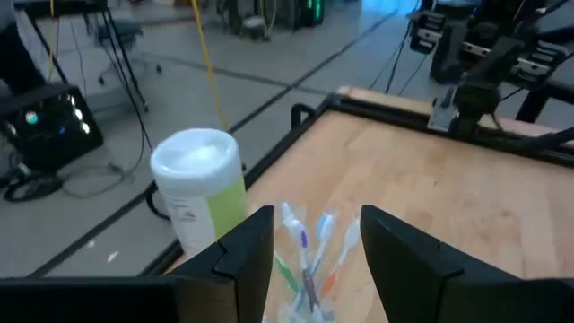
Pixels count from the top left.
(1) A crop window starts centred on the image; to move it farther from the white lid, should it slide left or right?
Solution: right
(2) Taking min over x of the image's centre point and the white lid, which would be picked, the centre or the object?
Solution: the object
